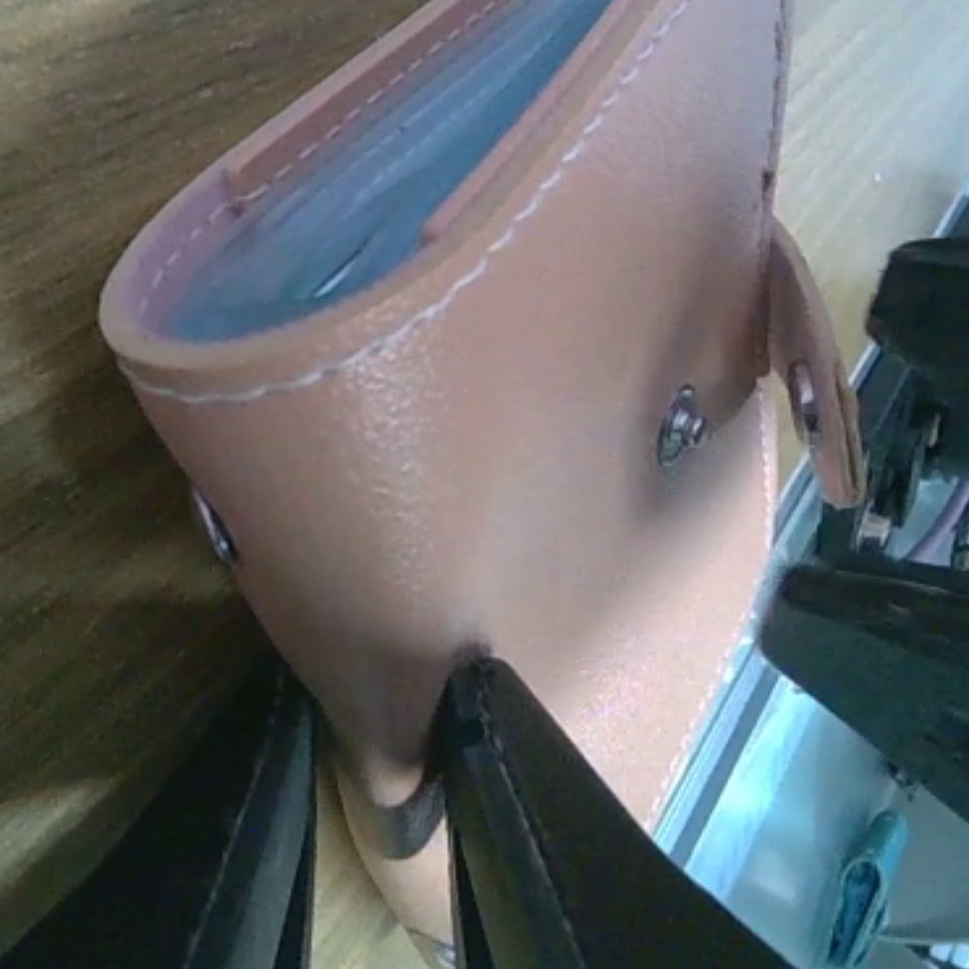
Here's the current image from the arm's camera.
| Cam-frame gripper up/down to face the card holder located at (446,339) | up |
